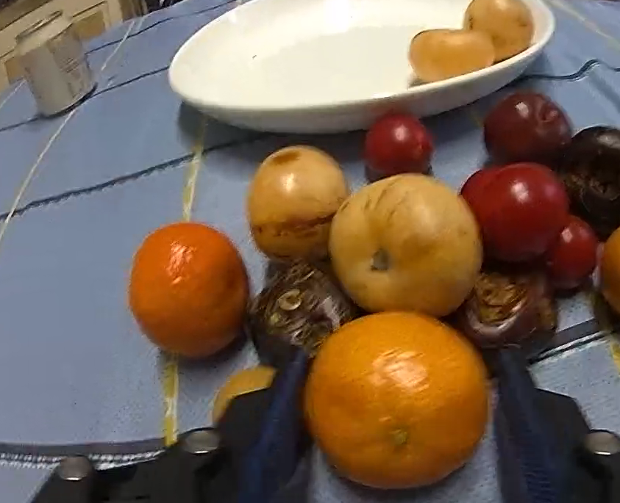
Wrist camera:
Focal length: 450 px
1. Where along the depth axis is the white plate at column 254, row 107, counting from the camera, in metres?
0.204
2. Find out if the spot at pixel column 293, row 349 is farther than 0.06 m from the camera
(yes/no)
Yes.
3. The spot at pixel column 365, row 462 and the white can at column 54, row 72: which one is nearer to the camera?
spot at pixel column 365, row 462
4. Assess if the big orange at column 394, row 399 is at a larger distance from the camera than the spot at pixel column 427, row 291. (yes/no)
No.
5. Camera-to-spot at pixel column 236, row 63 range, in metres?
0.316
6. Farther one, the spot at pixel column 513, row 232 or the spot at pixel column 340, row 186?
spot at pixel column 340, row 186
7. If I drew a straight line from the spot at pixel column 340, row 186 to the white plate at column 254, row 107, how long would it be, in metres?
0.072
